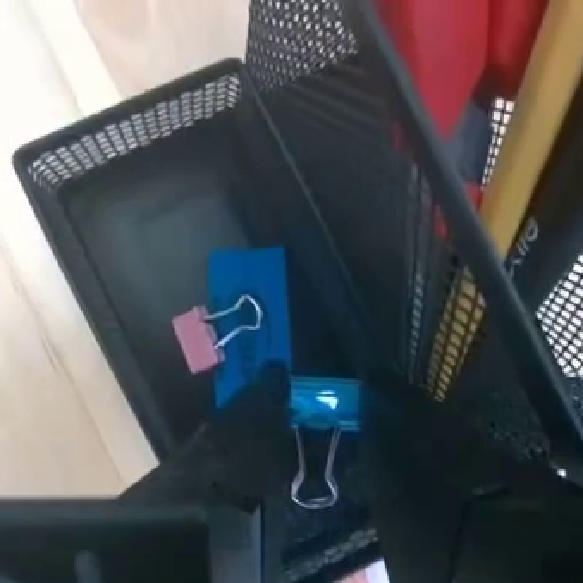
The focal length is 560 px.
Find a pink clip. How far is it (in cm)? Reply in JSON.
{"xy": [195, 334], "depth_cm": 14.3}
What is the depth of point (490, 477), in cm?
6.4
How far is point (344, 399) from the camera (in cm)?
10.4
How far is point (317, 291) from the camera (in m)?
0.15
